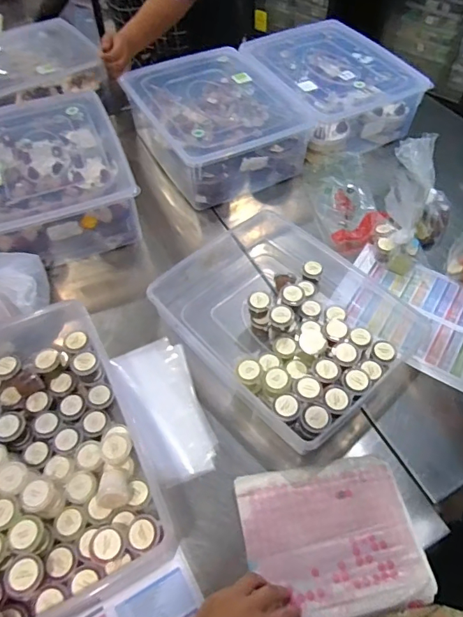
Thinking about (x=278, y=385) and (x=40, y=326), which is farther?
(x=40, y=326)

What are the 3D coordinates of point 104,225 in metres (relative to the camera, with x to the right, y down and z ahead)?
(-0.225, -0.148, 0.803)

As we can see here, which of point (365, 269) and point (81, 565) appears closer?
point (81, 565)

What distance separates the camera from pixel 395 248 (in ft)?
2.560

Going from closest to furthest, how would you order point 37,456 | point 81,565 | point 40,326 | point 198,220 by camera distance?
point 81,565 < point 37,456 < point 40,326 < point 198,220

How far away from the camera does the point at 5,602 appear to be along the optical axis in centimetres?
49.0

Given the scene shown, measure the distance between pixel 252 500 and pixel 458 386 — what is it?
0.350 metres

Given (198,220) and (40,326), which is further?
(198,220)

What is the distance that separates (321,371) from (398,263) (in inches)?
11.33

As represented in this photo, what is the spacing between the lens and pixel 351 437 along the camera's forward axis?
628 millimetres

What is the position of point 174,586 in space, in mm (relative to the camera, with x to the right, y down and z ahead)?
(-67, 325, 528)

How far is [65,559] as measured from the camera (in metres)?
0.517

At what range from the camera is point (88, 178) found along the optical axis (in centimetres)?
83.8

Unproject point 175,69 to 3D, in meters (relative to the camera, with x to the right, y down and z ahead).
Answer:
(-0.124, -0.526, 0.997)

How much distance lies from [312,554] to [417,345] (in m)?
0.354

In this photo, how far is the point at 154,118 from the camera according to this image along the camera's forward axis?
913 millimetres

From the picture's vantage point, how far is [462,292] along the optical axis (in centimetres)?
77.6

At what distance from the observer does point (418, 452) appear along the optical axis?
620 mm

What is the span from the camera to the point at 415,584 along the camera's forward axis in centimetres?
51.9

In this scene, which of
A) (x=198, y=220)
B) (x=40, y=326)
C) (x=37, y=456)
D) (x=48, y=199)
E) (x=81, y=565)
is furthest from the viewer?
(x=198, y=220)

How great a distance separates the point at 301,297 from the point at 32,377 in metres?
0.407

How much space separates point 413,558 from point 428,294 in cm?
41.8

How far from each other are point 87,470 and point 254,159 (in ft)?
1.996
